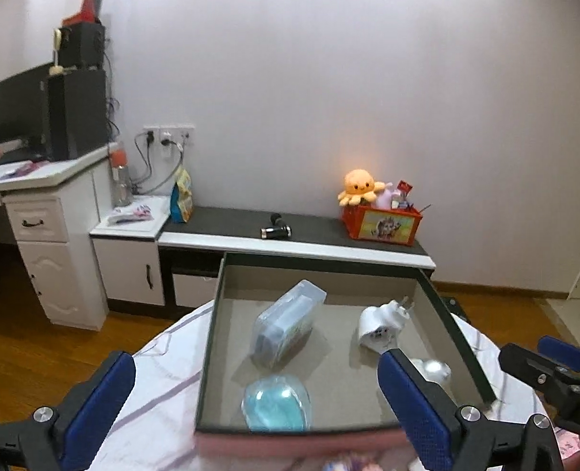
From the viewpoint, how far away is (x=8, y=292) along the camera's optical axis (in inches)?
42.33

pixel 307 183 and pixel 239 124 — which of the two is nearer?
pixel 239 124

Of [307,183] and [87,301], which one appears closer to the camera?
[87,301]

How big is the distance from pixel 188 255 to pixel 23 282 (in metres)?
1.159

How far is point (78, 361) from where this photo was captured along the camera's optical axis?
35.15 inches

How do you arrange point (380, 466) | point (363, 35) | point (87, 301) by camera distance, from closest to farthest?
point (380, 466)
point (87, 301)
point (363, 35)

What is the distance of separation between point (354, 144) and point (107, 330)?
1.413 meters

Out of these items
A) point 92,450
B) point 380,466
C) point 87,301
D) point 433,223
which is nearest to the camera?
point 92,450

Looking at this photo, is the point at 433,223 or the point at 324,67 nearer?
the point at 324,67

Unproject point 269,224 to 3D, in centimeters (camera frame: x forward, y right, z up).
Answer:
(129.9, -8.9, 5.1)

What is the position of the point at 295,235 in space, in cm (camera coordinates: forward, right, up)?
(123.4, 2.3, 0.2)

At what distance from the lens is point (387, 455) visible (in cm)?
20.6

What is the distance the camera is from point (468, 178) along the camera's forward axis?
1.419 meters

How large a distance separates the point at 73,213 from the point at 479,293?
241.6 cm

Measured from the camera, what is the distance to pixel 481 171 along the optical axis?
1.400 meters

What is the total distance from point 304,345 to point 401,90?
1.306m

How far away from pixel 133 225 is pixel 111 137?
49.4 centimetres

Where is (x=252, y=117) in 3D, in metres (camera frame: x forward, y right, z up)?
(1.220, -0.152, 0.525)

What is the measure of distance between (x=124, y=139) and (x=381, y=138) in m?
1.203

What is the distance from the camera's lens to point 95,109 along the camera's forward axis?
0.967 meters

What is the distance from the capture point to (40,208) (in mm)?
750

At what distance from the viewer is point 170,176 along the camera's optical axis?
1284mm

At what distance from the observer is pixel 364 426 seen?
0.593 feet
